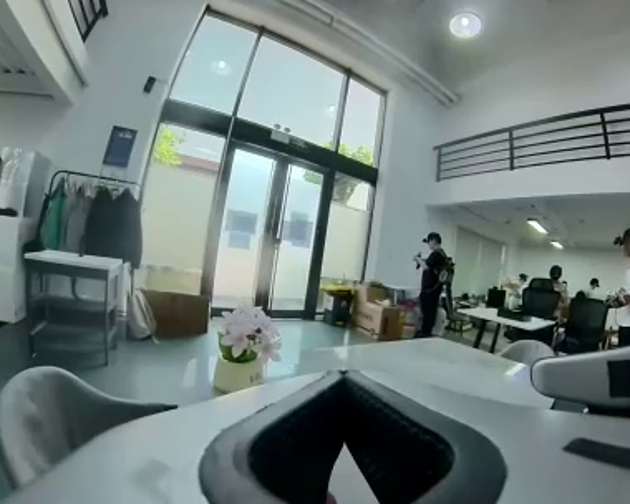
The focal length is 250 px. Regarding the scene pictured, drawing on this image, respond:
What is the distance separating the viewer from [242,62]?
118.43 inches

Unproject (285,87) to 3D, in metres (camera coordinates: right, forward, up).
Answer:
(-0.472, 3.358, 2.463)

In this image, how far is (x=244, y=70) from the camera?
3.035 m

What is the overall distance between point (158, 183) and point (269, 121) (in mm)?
1680

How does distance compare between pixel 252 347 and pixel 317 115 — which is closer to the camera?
pixel 252 347

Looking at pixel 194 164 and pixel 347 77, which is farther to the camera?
pixel 347 77

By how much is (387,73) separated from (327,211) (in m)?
2.789

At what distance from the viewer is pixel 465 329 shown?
15.106 feet

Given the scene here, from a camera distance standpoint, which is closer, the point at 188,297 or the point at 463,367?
the point at 463,367

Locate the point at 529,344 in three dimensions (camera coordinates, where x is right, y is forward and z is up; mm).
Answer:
(1024, 923, -454)

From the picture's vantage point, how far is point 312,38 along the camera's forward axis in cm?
319.0

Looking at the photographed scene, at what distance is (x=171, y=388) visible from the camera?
1490mm

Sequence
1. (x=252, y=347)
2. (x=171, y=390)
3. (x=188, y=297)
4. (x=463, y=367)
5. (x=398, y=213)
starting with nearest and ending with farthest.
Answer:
(x=252, y=347) < (x=463, y=367) < (x=171, y=390) < (x=188, y=297) < (x=398, y=213)

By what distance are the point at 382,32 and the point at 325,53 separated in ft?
3.560

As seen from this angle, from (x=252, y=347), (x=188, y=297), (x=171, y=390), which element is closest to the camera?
(x=252, y=347)

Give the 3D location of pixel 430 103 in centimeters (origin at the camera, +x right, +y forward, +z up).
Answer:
(231.6, 437.4, 307.3)

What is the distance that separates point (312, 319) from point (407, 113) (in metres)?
4.034

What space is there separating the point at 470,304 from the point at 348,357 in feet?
19.443

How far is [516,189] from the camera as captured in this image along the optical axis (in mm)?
2991

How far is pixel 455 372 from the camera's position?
28.95 inches

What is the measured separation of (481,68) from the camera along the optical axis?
11.521 feet

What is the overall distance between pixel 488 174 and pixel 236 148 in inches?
151.56

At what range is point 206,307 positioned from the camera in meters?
2.631
